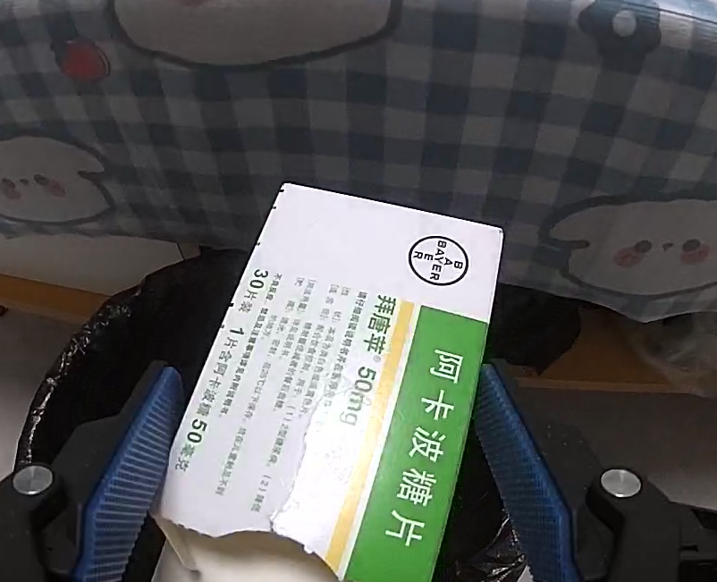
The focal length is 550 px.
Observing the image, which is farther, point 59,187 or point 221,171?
point 59,187

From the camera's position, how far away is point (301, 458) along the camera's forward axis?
0.351ft

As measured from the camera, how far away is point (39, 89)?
20.2cm

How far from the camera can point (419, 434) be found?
11.0cm

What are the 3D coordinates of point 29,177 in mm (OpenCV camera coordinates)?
(-177, -58, 255)

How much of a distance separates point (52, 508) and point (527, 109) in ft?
0.608

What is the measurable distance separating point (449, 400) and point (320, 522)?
0.037 m

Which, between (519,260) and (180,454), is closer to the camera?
(180,454)

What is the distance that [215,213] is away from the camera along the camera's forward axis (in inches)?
10.42

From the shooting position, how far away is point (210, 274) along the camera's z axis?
328 millimetres

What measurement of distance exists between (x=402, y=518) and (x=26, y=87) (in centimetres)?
22.8

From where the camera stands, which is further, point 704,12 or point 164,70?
point 164,70

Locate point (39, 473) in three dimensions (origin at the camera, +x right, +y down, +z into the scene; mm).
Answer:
(-48, 29, 71)

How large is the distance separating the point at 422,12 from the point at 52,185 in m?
0.214

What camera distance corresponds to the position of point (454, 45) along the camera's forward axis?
16.6cm

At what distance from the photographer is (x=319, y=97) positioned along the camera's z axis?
0.194 m

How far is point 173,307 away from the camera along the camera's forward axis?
33.4 cm

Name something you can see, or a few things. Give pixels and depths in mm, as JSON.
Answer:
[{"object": "bin", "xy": [105, 331], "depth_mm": 311}, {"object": "blue checked cloth", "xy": [409, 54], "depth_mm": 172}]
